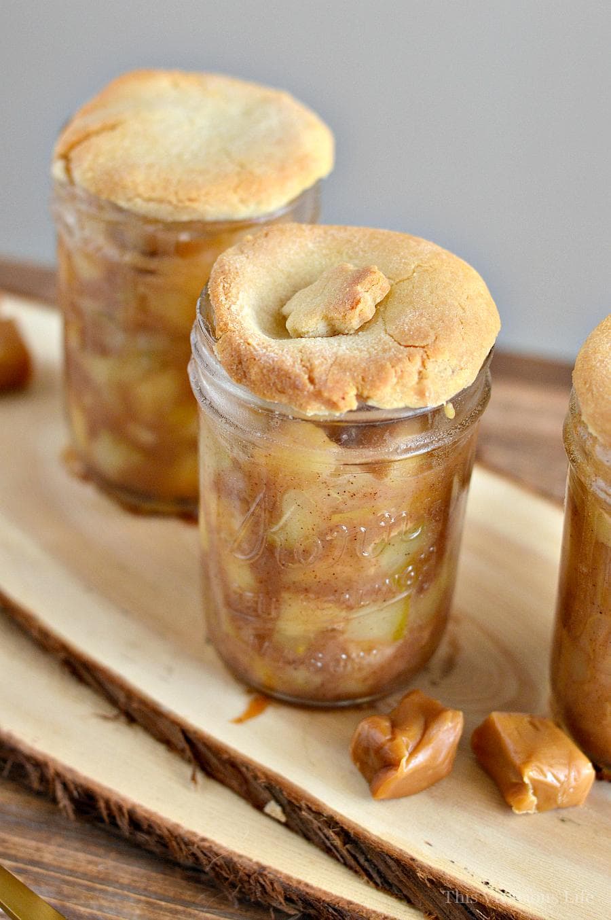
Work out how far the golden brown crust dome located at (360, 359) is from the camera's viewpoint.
0.414 metres

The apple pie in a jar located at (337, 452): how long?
0.120 metres

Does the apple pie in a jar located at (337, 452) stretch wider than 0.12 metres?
no

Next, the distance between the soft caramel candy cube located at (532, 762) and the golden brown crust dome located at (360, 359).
0.113 metres

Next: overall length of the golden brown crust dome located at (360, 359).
0.070 metres

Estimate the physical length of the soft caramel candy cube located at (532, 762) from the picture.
0.033 metres

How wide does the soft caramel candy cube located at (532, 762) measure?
0.023 metres

